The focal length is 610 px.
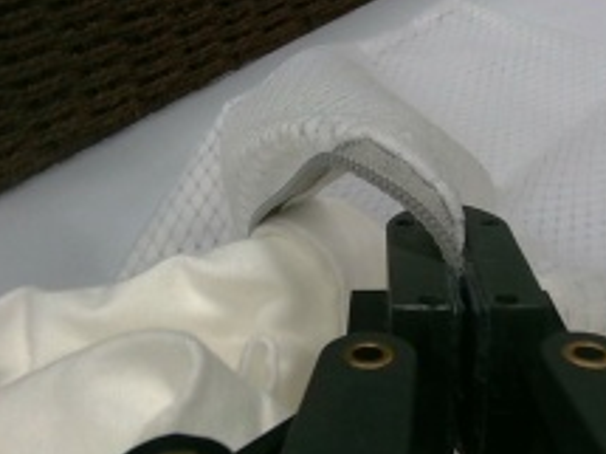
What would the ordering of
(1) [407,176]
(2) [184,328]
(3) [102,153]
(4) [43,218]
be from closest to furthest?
(1) [407,176] → (2) [184,328] → (4) [43,218] → (3) [102,153]

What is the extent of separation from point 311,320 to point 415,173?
49mm

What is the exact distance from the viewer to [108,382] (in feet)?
0.355

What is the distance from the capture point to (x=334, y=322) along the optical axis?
13.6cm

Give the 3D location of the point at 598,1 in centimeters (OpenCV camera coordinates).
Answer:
(18.5, -14.2, 35.9)

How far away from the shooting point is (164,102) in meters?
0.328

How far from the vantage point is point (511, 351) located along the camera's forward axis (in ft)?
0.245

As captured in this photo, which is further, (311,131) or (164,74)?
(164,74)

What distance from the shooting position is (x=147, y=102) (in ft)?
1.056

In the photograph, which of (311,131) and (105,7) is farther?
(105,7)

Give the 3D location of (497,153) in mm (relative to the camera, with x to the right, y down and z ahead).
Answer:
(88, -33, 267)

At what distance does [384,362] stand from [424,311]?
0.042 feet

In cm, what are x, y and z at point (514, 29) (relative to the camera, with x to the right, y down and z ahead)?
(12.4, -11.6, 34.3)

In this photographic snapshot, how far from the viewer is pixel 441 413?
0.263 ft

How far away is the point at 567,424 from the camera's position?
0.058 m

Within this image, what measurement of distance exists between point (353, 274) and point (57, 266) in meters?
0.151

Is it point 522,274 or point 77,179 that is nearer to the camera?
point 522,274

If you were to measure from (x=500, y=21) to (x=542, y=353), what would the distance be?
328 millimetres

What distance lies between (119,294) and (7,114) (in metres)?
0.167

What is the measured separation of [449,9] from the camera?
369 mm

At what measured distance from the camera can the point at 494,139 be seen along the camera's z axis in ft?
0.896

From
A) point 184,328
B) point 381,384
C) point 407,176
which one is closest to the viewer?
point 381,384
